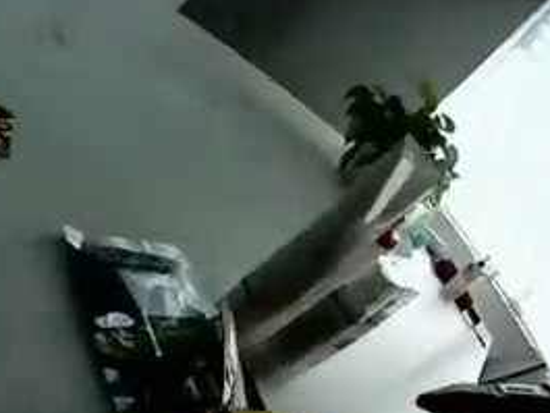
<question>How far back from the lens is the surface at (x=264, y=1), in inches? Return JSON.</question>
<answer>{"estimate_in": 125.9}</answer>
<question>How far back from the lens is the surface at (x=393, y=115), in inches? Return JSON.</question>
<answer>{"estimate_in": 42.7}</answer>
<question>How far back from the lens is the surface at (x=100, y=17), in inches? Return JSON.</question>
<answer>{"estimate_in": 23.1}</answer>
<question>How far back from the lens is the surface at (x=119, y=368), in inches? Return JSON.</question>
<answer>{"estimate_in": 8.1}</answer>
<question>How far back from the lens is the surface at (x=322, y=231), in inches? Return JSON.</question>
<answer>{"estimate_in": 11.2}</answer>
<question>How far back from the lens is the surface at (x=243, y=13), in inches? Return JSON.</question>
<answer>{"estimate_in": 128.4}</answer>
